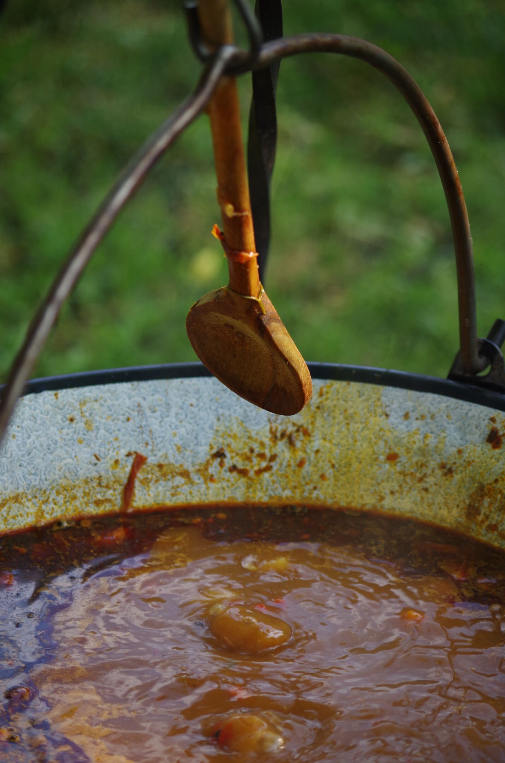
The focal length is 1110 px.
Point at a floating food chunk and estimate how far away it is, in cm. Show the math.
Pixel: (249, 628)
Edge pixels: (211, 623), (291, 635)
Span in the image = sqrt((291 - 211)^2 + (635 - 623)^2) = 81 px
Physical span: about 4.6 cm
Distance from the camera = focal length * physical span / span in the image = 1110 * 4.6 / 81 = 63.0 cm
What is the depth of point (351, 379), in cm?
76.0
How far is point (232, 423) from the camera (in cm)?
77.7
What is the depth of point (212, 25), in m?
0.495
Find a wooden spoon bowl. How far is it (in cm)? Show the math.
Pixel: (250, 350)
Edge pixels: (200, 300), (304, 405)
Span in the image = sqrt((304 - 200)^2 + (405 - 300)^2) = 148 px
Physical span: about 8.4 cm
Distance from the camera = focal length * physical span / span in the image = 1110 * 8.4 / 148 = 63.0 cm
